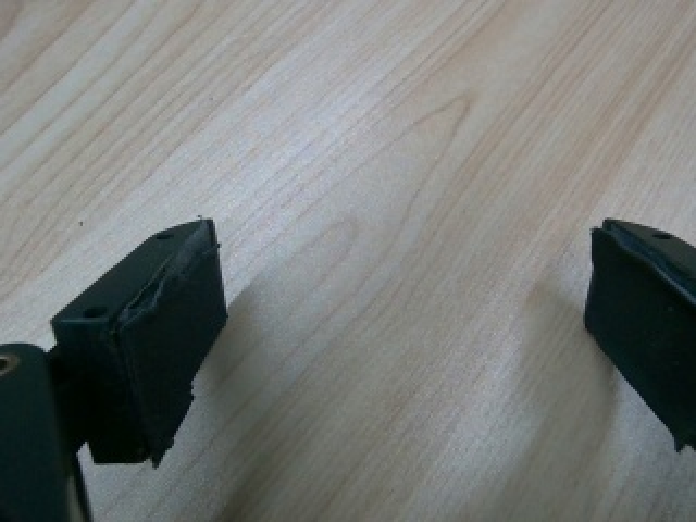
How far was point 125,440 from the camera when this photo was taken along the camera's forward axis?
6.4 centimetres

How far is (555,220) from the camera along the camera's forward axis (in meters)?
0.108

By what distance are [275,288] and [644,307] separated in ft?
0.233

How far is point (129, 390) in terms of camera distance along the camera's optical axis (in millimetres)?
62

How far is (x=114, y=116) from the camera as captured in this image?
0.412 ft

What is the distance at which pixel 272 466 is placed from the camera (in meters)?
0.089

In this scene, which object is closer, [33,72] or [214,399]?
[214,399]

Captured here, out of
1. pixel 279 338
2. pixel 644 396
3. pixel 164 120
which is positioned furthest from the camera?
pixel 164 120

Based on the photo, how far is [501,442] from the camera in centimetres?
8.9

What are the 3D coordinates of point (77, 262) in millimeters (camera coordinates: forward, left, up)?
(108, 61, 0)

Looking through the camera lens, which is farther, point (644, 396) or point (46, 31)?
point (46, 31)

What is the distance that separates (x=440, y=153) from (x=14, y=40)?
0.412 ft

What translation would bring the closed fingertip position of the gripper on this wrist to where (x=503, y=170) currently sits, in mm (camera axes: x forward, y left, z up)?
(3, -22, 29)

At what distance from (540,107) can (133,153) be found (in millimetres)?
106

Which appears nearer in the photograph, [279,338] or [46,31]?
[279,338]

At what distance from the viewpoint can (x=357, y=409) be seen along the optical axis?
0.304ft

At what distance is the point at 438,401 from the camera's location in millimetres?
93

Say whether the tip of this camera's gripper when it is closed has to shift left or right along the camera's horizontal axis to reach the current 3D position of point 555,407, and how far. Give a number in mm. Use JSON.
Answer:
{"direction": "right", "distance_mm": 25}

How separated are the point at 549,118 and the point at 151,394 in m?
0.112

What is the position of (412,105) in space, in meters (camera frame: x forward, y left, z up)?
(0.124, -0.017, 0.041)

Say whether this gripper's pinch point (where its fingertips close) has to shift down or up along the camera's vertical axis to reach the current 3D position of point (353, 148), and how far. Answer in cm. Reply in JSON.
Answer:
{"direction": "up", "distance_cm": 3.5}

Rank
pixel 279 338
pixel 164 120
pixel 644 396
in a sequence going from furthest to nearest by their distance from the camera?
pixel 164 120
pixel 279 338
pixel 644 396

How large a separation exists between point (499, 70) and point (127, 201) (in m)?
0.103

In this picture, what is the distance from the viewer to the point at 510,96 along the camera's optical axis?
0.408ft

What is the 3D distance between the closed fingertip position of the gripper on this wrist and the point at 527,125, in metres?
0.053

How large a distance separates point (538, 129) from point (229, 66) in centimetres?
8.5

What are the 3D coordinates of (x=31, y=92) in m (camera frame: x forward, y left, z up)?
(0.130, 0.085, 0.045)
